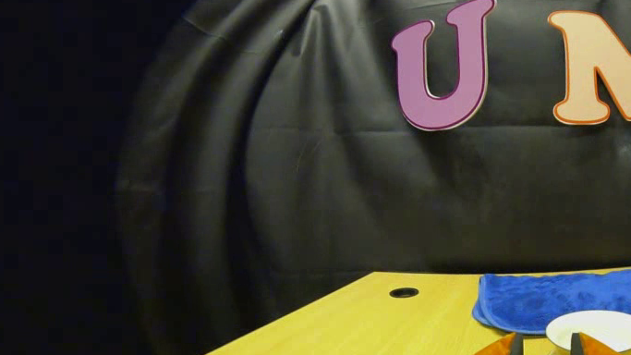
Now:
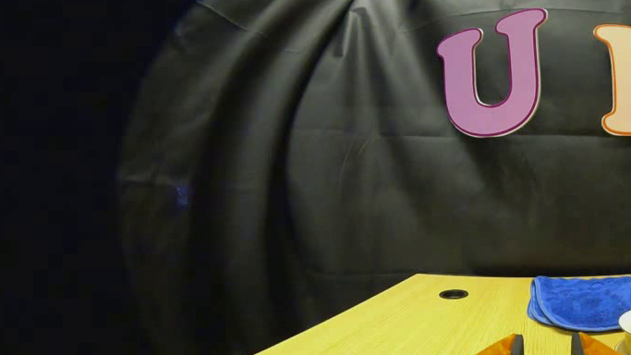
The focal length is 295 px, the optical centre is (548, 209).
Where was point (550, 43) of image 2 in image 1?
[502, 32]
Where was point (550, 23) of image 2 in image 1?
[502, 12]
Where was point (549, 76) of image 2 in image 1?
[500, 65]
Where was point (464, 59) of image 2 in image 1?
[416, 52]
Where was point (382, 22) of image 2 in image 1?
[342, 19]
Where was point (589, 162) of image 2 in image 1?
[543, 153]
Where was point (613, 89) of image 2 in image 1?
[567, 76]
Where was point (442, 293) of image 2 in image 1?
[392, 291]
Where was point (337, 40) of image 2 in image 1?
[297, 38]
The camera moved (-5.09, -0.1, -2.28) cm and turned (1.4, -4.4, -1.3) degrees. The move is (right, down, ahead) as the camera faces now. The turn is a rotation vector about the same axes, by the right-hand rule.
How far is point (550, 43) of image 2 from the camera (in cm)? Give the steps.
In image 1: (502, 32)
Lens distortion: too large to triangulate
Estimated depth ≈ 57.9 cm
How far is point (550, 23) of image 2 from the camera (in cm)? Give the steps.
In image 1: (502, 12)
Lens distortion: too large to triangulate
Estimated depth ≈ 57.6 cm
